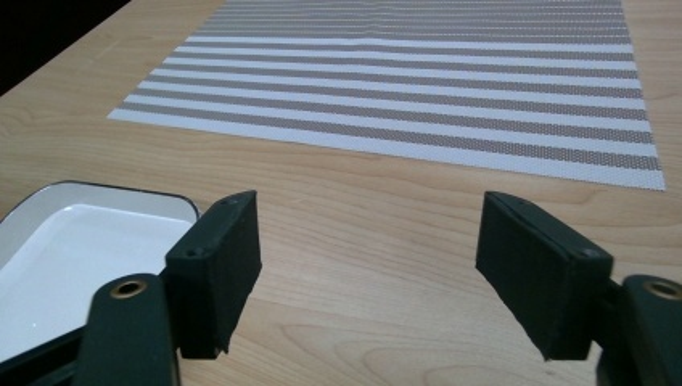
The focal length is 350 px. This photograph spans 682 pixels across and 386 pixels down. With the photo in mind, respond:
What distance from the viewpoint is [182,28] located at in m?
0.44

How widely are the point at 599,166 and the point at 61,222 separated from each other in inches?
14.44

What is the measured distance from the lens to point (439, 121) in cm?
26.2

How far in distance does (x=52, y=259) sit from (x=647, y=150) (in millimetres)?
394

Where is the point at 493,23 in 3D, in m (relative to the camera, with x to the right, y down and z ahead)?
(0.145, -0.161, 0.329)

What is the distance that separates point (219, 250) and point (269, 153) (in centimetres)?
20.7

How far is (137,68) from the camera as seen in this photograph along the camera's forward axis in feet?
1.30

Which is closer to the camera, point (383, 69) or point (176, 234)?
point (176, 234)

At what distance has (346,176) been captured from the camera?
0.24 meters

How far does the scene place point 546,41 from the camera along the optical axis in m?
0.30

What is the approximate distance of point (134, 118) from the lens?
1.102ft

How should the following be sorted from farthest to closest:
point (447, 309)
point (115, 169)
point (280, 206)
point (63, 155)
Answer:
point (63, 155) → point (115, 169) → point (280, 206) → point (447, 309)

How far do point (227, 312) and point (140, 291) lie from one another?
1.9cm

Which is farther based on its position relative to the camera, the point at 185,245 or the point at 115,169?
the point at 115,169

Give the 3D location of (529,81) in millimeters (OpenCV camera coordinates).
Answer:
(148, -87, 271)

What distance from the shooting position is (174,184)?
10.62 inches

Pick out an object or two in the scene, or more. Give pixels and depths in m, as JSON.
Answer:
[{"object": "placemat", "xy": [417, 89], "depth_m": 0.289}, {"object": "tray", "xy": [73, 230], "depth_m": 0.248}]

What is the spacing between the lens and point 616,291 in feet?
0.22
